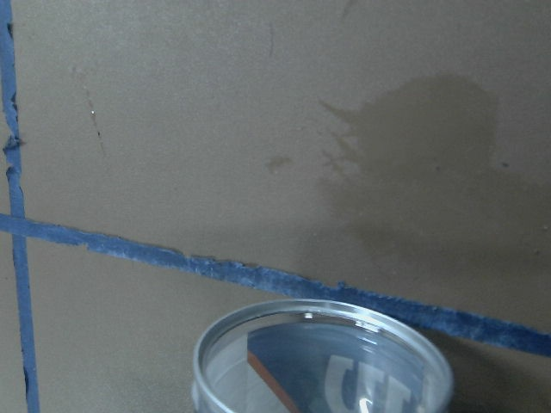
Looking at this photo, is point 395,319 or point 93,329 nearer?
point 395,319

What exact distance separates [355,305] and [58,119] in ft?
0.520

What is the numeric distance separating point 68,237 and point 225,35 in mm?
126

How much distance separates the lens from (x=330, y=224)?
15.3 centimetres

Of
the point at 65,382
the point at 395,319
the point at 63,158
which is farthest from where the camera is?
the point at 65,382

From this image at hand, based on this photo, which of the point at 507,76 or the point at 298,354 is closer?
the point at 507,76

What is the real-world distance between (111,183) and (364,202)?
0.115 meters

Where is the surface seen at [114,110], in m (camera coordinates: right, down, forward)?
(-0.071, -0.043, 0.176)

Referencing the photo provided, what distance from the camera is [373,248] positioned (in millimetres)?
149

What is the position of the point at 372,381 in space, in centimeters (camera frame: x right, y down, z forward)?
(3.5, 6.3, 14.6)

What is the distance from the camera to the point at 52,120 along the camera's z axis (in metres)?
0.189

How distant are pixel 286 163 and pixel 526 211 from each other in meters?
0.083

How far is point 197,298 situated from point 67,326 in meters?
0.085

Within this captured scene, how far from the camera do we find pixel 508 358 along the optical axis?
140mm

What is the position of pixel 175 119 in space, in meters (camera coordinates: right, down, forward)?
(-0.042, -0.037, 0.167)

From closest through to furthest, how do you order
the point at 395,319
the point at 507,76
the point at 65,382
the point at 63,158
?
the point at 507,76 → the point at 395,319 → the point at 63,158 → the point at 65,382

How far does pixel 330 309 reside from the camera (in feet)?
0.505

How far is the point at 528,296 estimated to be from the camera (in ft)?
0.439

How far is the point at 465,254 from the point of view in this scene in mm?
138

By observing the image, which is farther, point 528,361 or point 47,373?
point 47,373

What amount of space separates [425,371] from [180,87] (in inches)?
5.56

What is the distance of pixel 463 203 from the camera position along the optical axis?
13.6 centimetres

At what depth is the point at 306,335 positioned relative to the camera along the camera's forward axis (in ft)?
0.501
